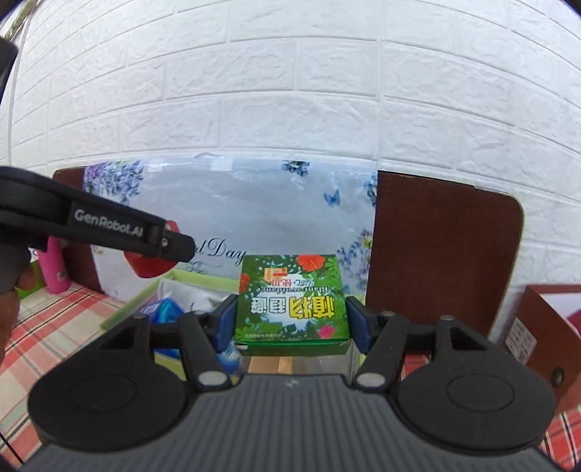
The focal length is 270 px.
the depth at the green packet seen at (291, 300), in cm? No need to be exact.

The camera is 13 cm from the green packet seen at (291, 300).

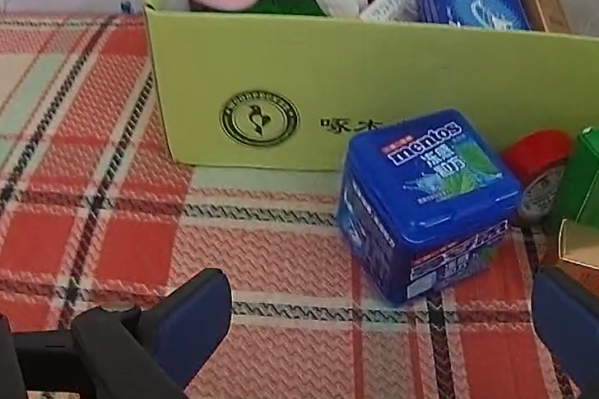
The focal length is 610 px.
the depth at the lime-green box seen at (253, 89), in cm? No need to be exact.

The camera is 26 cm from the lime-green box seen at (253, 89).

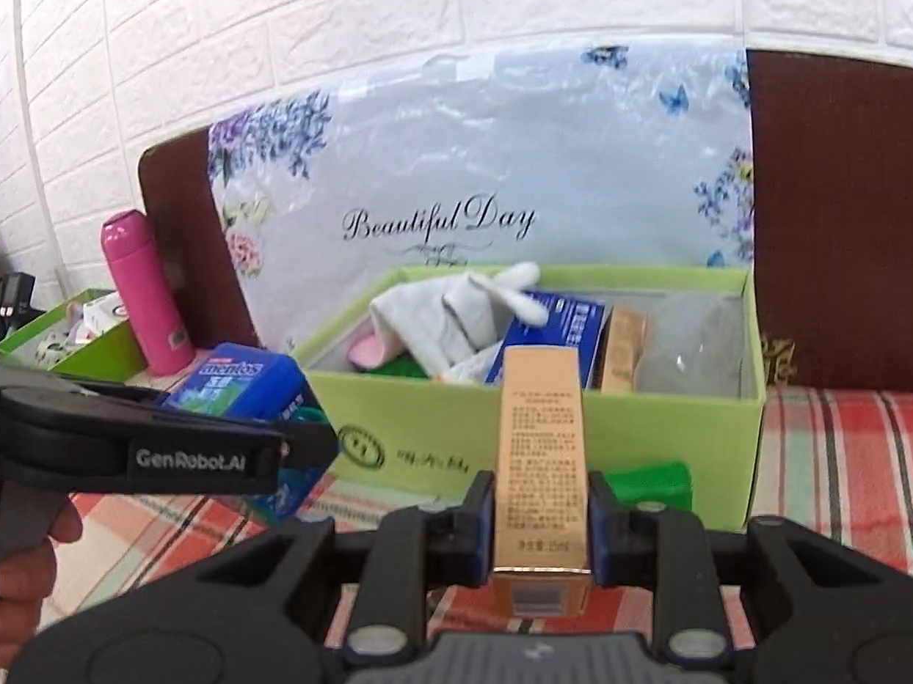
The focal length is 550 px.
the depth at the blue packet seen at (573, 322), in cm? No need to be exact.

The camera is 35 cm from the blue packet seen at (573, 322).

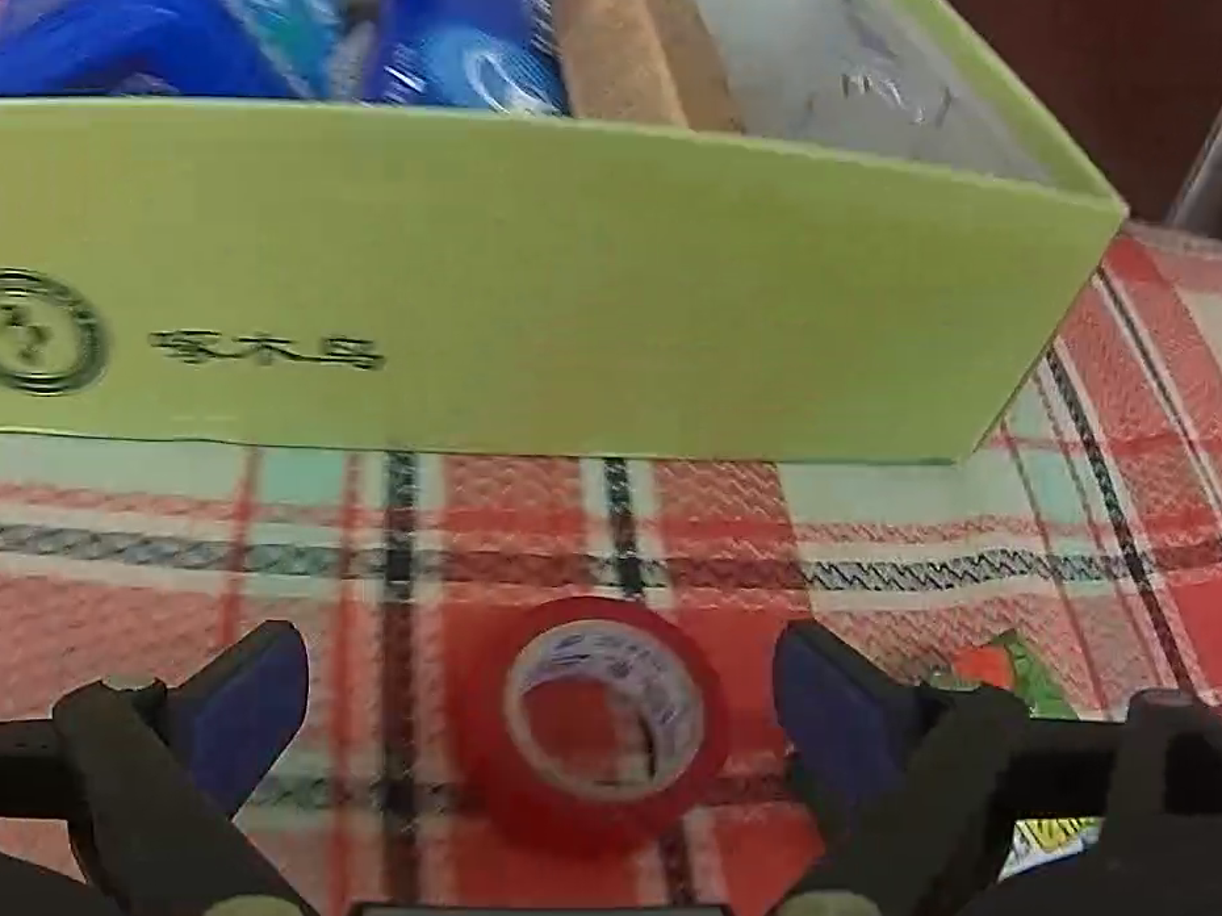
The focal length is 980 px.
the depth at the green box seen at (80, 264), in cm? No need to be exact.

The camera is 17 cm from the green box seen at (80, 264).

